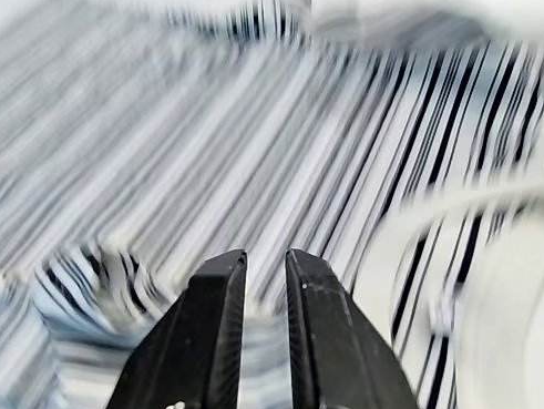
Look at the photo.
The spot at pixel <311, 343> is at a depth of 5.8 cm.
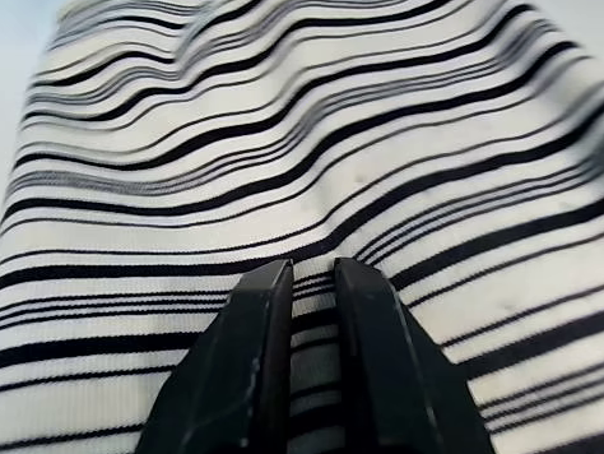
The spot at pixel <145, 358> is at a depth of 8.8 cm.
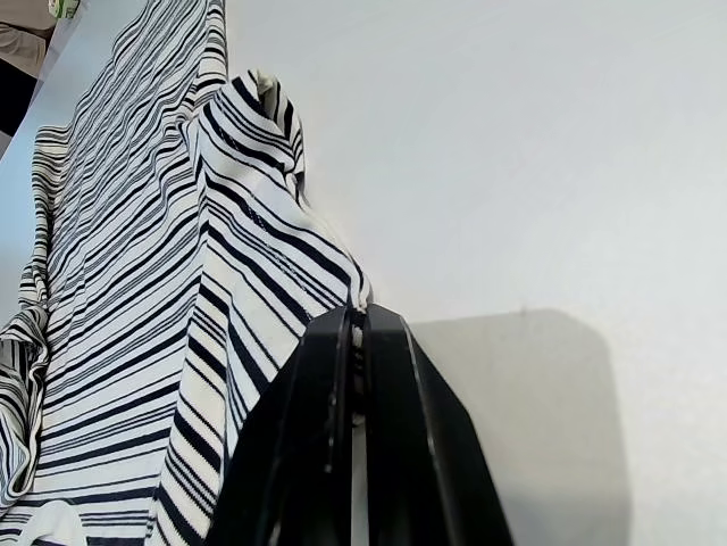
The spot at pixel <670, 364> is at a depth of 6.9 cm.
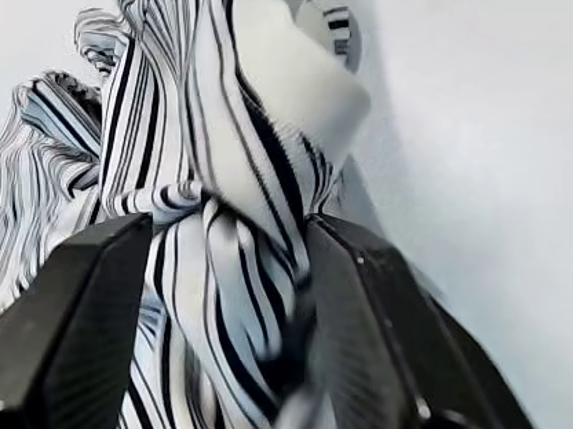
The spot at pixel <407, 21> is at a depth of 18.4 cm.
